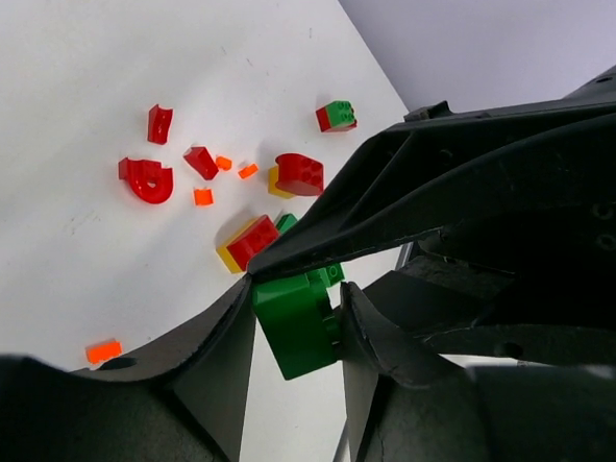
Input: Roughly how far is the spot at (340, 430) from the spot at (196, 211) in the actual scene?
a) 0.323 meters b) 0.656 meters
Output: a)
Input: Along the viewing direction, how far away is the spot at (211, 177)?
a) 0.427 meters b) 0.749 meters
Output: a)
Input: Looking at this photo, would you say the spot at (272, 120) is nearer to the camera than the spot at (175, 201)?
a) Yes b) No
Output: b)
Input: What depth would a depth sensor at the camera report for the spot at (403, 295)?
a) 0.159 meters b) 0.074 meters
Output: a)
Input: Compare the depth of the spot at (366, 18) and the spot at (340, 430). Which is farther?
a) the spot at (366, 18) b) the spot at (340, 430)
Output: a)
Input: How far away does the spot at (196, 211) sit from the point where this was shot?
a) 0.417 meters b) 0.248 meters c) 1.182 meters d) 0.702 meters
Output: a)
